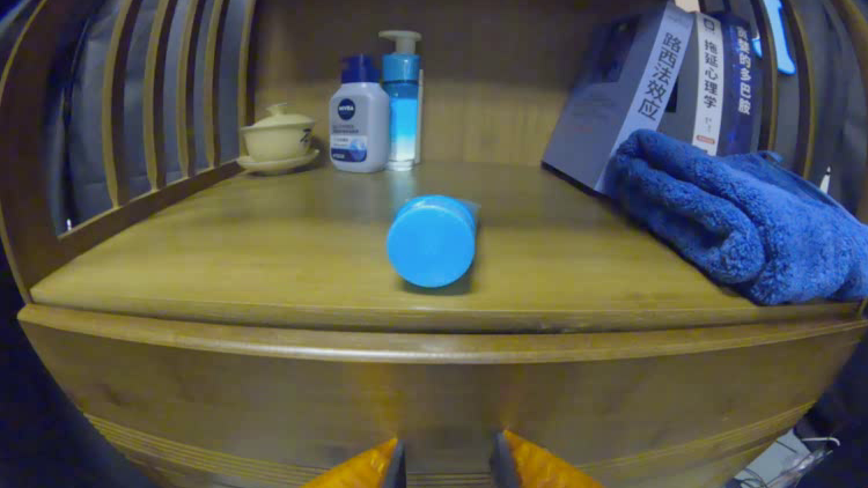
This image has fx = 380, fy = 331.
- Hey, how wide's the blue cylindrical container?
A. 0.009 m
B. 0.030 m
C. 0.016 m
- B. 0.030 m
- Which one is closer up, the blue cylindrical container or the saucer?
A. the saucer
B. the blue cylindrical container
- B. the blue cylindrical container
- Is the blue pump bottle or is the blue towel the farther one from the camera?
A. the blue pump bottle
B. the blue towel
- A. the blue pump bottle
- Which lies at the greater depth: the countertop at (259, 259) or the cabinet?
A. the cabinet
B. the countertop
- B. the countertop
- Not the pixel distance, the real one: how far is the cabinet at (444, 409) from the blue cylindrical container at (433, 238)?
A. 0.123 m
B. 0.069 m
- B. 0.069 m
